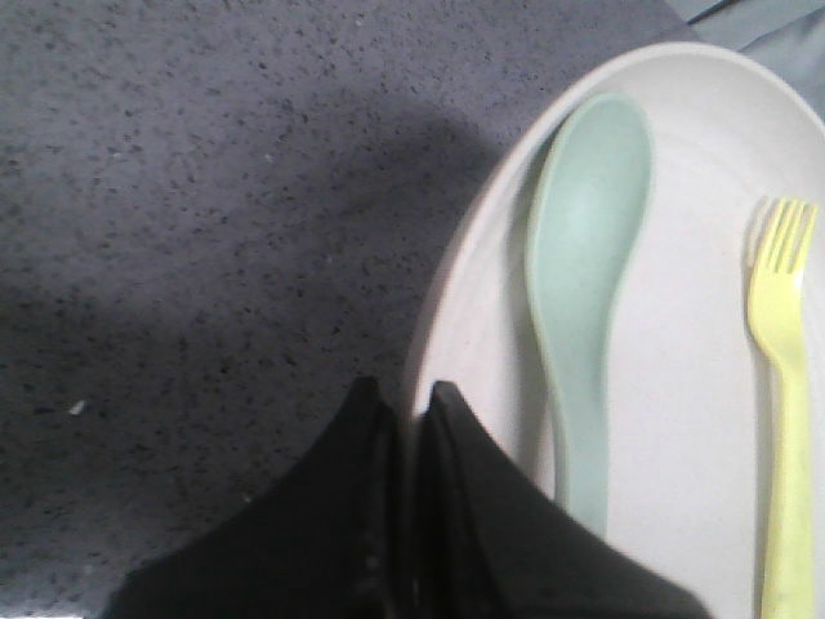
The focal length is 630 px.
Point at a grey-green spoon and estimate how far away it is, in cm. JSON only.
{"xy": [587, 271], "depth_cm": 17.6}
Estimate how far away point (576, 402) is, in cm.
17.4
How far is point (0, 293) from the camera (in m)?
0.17
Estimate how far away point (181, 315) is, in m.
0.20
